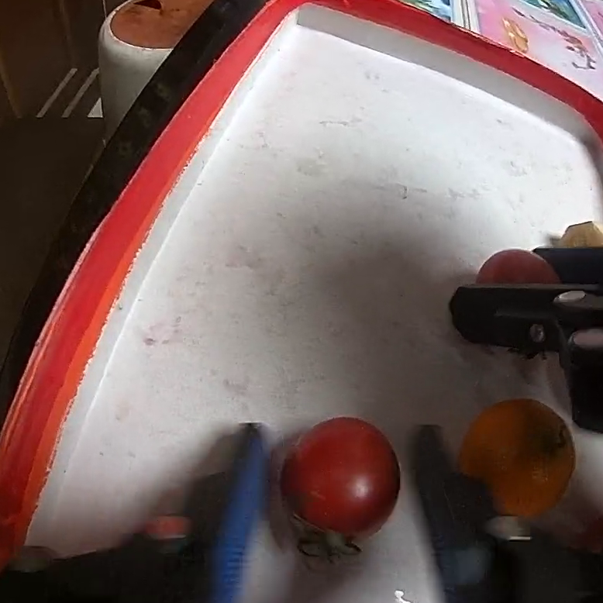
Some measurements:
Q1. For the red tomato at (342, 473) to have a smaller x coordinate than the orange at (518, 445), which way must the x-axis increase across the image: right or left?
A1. right

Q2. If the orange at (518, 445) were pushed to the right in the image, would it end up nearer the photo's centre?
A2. no

